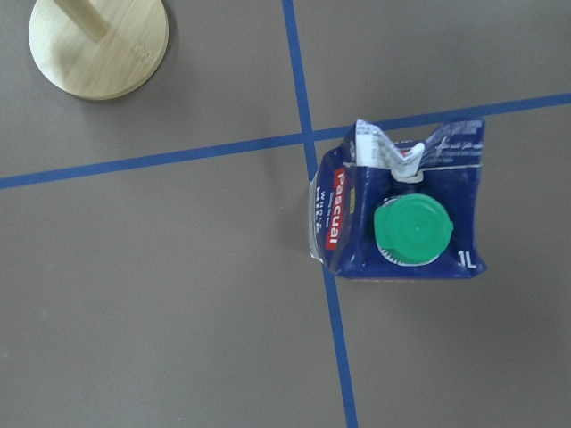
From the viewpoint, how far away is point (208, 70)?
390 mm

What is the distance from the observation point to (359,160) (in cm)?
18.4

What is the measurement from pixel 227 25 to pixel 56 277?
0.284 m

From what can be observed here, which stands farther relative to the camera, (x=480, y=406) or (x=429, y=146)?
(x=480, y=406)

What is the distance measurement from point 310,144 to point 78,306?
259 mm

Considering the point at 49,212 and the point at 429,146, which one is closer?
the point at 429,146

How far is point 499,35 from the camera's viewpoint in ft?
1.281

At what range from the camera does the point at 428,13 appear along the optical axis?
0.392m

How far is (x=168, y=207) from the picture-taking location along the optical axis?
15.10 inches

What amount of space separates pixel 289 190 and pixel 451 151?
0.209m

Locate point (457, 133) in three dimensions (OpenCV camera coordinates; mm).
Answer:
(76, -37, 185)

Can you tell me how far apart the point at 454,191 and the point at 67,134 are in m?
0.350

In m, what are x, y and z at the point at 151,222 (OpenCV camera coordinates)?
(-0.124, 0.006, 0.383)

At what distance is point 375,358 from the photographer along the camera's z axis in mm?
376

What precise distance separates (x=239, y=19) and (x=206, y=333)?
0.295 metres

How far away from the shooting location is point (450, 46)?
0.390 m

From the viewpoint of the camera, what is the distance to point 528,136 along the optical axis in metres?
0.385

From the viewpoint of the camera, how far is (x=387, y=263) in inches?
7.52

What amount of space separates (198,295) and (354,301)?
143 mm

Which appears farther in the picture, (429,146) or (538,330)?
(538,330)

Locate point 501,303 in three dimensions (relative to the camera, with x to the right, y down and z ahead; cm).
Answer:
(19.7, 7.9, 37.8)
